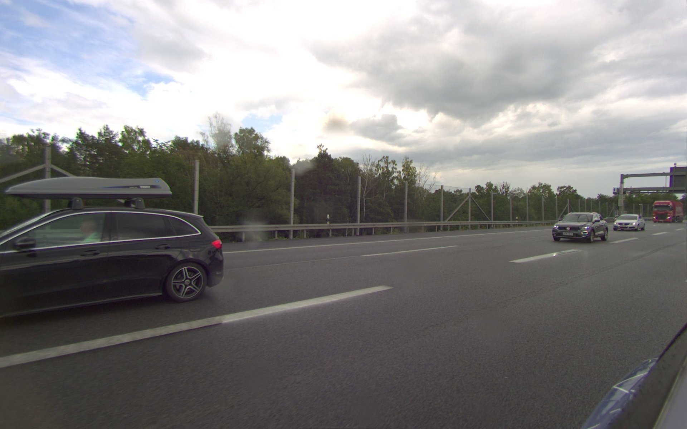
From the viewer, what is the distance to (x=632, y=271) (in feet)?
28.8

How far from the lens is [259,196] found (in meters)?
46.1

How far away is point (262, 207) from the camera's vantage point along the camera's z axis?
44.4 metres

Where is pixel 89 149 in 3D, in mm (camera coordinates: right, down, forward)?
(-31442, -7386, 44880)

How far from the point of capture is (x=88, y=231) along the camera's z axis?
5.04 meters

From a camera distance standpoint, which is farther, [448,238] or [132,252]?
[448,238]

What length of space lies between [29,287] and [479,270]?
28.2 ft

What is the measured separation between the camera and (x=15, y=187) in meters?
46.9

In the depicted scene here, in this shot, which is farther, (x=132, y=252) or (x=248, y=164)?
(x=248, y=164)

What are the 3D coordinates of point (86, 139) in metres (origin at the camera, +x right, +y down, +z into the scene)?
(-32.17, -8.68, 45.34)

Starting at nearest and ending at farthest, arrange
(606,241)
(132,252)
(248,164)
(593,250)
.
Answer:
(132,252)
(593,250)
(606,241)
(248,164)

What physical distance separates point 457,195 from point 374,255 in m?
27.4

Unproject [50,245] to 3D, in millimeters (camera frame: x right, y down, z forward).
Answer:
(-3882, 452, 4790)

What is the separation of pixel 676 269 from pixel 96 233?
13.2 m

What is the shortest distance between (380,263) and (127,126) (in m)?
60.8

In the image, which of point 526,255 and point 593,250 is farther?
point 593,250

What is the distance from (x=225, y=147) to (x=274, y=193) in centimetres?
842

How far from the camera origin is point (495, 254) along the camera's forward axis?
12.1m

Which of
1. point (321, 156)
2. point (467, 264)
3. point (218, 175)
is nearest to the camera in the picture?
point (467, 264)

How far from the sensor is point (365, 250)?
13.1m

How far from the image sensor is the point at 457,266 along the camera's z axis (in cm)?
955

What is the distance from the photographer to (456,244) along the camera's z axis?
1569 centimetres

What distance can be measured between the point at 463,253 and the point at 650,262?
5.17 meters
